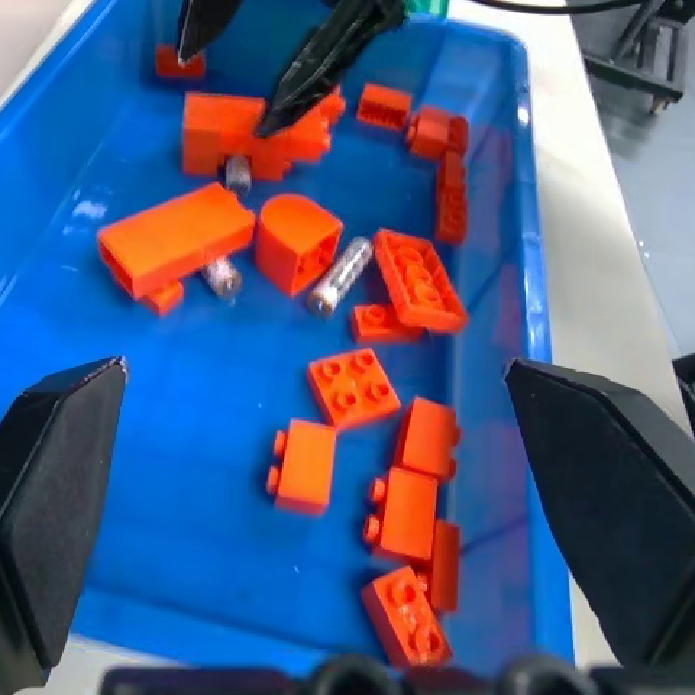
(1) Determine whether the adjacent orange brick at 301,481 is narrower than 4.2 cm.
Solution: Yes.
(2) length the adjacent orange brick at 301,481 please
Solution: 3 cm.
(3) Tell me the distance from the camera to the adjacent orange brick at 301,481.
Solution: 20 cm.
